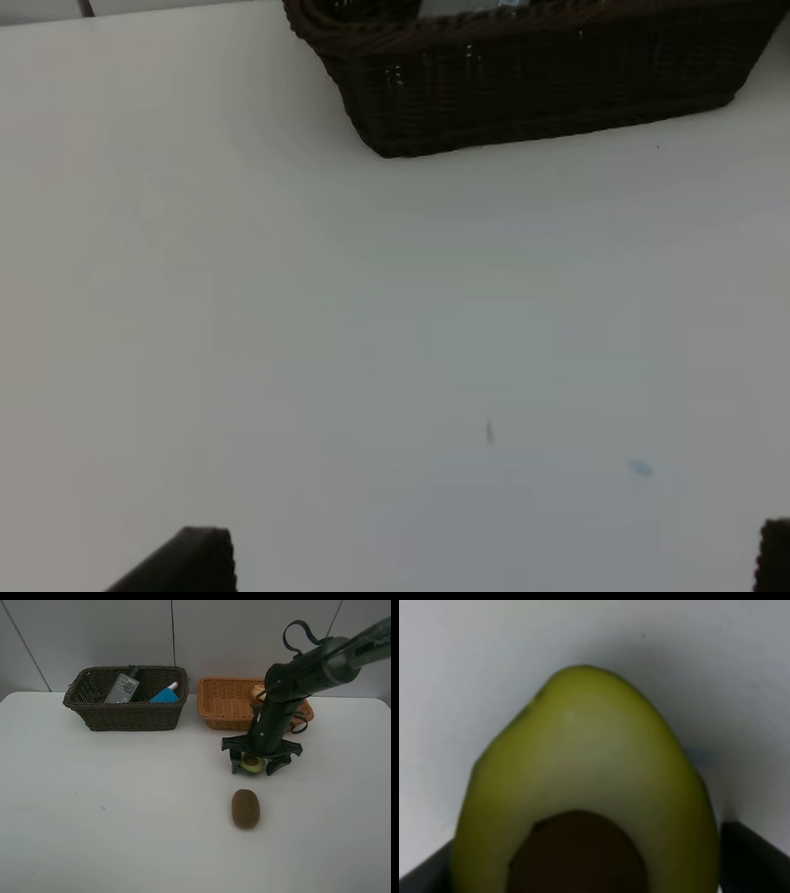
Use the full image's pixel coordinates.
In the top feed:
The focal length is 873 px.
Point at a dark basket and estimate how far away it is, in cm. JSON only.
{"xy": [549, 72], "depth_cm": 51.4}
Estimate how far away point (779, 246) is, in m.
0.52
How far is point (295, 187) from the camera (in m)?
0.55
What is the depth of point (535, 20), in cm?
46.7
